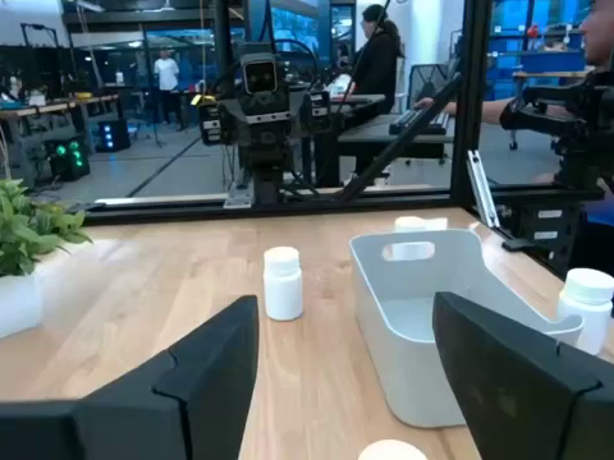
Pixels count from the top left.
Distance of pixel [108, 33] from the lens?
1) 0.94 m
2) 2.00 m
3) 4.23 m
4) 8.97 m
3

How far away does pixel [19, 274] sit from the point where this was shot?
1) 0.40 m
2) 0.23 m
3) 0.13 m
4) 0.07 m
1

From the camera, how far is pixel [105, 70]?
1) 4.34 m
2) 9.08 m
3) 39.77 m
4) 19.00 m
1

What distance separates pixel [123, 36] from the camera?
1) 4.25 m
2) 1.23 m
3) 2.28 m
1

